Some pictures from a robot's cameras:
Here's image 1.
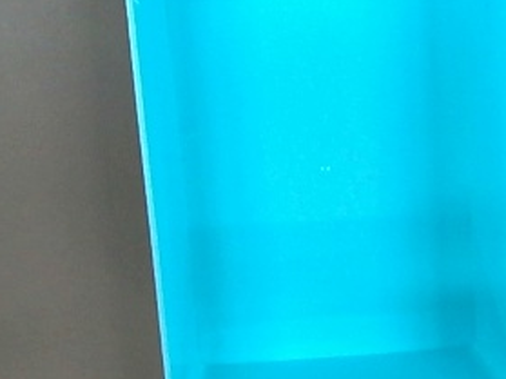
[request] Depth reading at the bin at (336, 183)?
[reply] The distance between the lens and the bin at (336, 183) is 19.2 inches.
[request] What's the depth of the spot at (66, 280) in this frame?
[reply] Relative to the camera, the spot at (66, 280) sits at a depth of 19.7 inches.
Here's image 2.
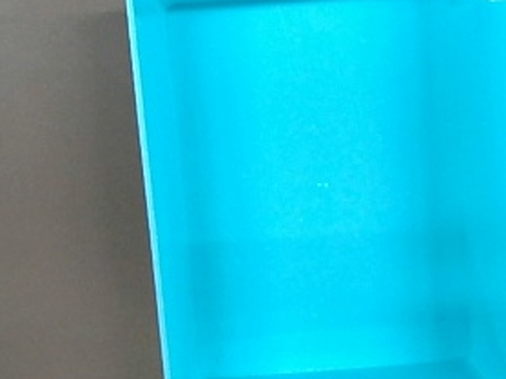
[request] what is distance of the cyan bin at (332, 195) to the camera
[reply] In this image, the depth of the cyan bin at (332, 195) is roughly 19.6 inches.
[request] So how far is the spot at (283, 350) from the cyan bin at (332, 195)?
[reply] distance from the spot at (283, 350) to the cyan bin at (332, 195) is roughly 4.7 inches
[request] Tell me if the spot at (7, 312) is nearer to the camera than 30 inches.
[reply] Yep.
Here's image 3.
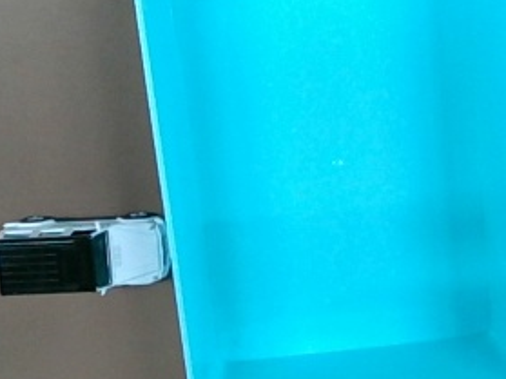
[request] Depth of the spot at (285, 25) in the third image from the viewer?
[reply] The scene depth at the spot at (285, 25) in the third image is 18.4 inches.
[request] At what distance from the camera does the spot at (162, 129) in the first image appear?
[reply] In camera coordinates, the spot at (162, 129) in the first image has a depth of 17.1 inches.
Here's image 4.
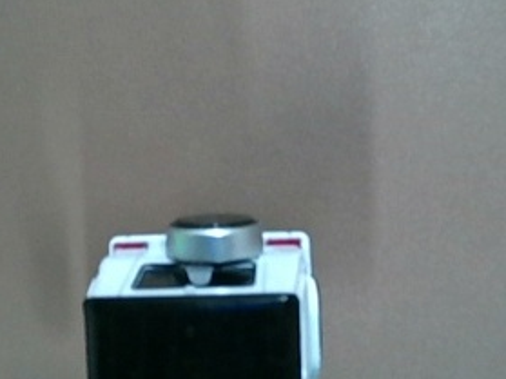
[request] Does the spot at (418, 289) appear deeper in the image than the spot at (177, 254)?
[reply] Yep.
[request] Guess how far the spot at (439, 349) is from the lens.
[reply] From the look of it, the spot at (439, 349) is 6.0 inches from the camera.
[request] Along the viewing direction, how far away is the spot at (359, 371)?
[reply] Seen from the camera, the spot at (359, 371) lies at a depth of 6.0 inches.
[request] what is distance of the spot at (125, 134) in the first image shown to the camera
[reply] The spot at (125, 134) in the first image shown appears at a camera distance of 19.0 inches.
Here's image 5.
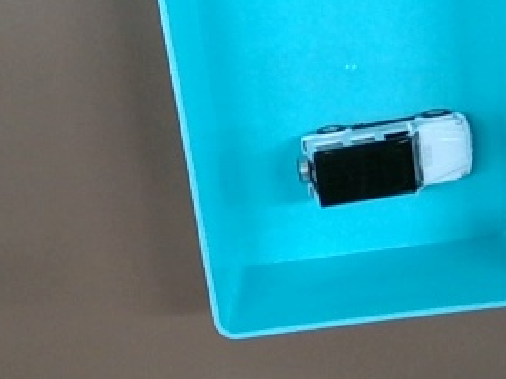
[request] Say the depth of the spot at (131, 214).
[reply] From the look of it, the spot at (131, 214) is 20.3 inches from the camera.
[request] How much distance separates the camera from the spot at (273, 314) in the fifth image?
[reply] Relative to the camera, the spot at (273, 314) in the fifth image sits at a depth of 17.8 inches.
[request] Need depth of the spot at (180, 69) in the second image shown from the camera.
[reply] The distance from the camera to the spot at (180, 69) in the second image shown is 19.0 inches.
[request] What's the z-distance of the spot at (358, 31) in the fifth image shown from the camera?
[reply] The depth of the spot at (358, 31) in the fifth image shown is 18.7 inches.
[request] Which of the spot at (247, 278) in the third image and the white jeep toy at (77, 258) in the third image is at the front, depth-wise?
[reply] Weighing the spot at (247, 278) in the third image against the white jeep toy at (77, 258) in the third image for camera distance, the nearer is the white jeep toy at (77, 258) in the third image.
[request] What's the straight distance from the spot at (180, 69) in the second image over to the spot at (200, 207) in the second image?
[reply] The spot at (180, 69) in the second image and the spot at (200, 207) in the second image sit about 3.8 inches from each other.
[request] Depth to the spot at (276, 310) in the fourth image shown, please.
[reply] The range from the camera to the spot at (276, 310) in the fourth image shown is 4.8 inches.
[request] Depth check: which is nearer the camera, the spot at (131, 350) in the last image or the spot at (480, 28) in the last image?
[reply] Between the spot at (131, 350) in the last image and the spot at (480, 28) in the last image, the one closer to the camera is the spot at (480, 28) in the last image.
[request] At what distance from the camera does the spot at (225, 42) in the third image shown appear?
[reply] Measured from the camera, the spot at (225, 42) in the third image shown is 18.5 inches away.
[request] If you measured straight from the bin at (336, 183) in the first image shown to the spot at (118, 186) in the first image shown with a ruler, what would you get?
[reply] distance from the bin at (336, 183) in the first image shown to the spot at (118, 186) in the first image shown is roughly 5.9 inches
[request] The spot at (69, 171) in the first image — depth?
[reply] The spot at (69, 171) in the first image is at a depth of 19.2 inches.
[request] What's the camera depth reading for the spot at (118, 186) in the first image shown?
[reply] From the look of it, the spot at (118, 186) in the first image shown is 19.2 inches from the camera.
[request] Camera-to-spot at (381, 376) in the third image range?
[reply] From the look of it, the spot at (381, 376) in the third image is 18.6 inches from the camera.
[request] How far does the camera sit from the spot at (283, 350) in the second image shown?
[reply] The distance between the lens and the spot at (283, 350) in the second image shown is 20.3 inches.
